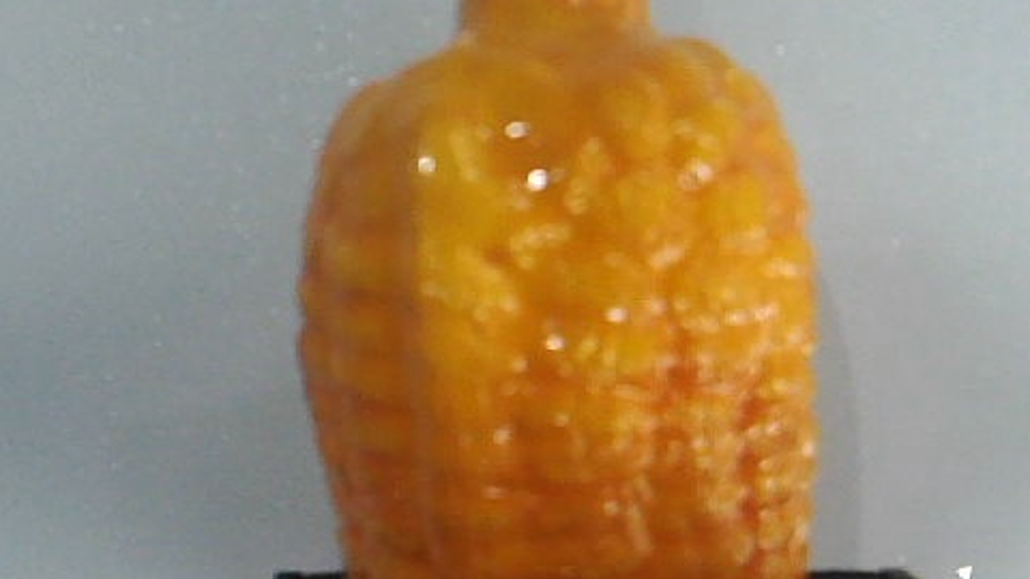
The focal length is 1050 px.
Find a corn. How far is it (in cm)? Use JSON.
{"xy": [561, 299], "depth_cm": 7.8}
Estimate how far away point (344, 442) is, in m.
0.085
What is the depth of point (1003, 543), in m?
0.133
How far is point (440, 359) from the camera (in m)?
0.078
